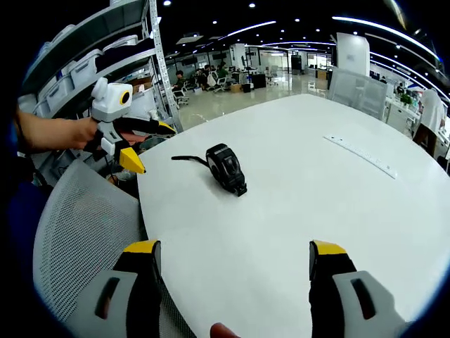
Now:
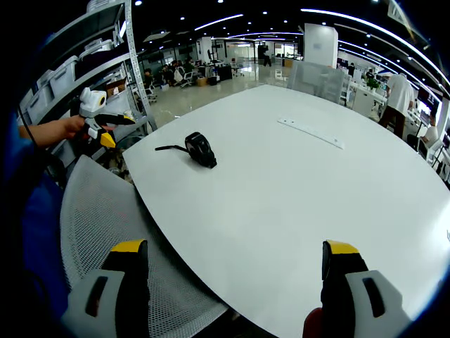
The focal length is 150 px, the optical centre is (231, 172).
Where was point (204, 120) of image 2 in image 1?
[234, 128]
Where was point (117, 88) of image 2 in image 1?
[142, 85]
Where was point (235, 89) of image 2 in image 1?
[268, 97]
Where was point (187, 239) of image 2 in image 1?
[191, 293]
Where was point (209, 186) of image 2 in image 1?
[232, 222]
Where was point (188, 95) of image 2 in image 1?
[220, 100]
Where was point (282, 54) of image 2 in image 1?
[315, 65]
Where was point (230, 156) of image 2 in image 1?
[266, 181]
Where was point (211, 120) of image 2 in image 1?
[244, 129]
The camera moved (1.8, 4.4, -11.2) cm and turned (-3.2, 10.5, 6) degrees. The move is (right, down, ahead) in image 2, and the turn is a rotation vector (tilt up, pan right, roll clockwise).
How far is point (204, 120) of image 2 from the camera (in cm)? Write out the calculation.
In image 1: (234, 128)
Lens distortion: small
Without the rotation = (234, 128) rotated by (3.2, -10.5, -6) degrees = (201, 119)
Parallax in x = 201 − 204 = -3 px, too small to triangulate
Estimated depth ≈ 65.3 cm
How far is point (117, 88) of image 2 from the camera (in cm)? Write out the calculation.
In image 1: (142, 85)
Lens distortion: too large to triangulate
Estimated depth ≈ 85.9 cm
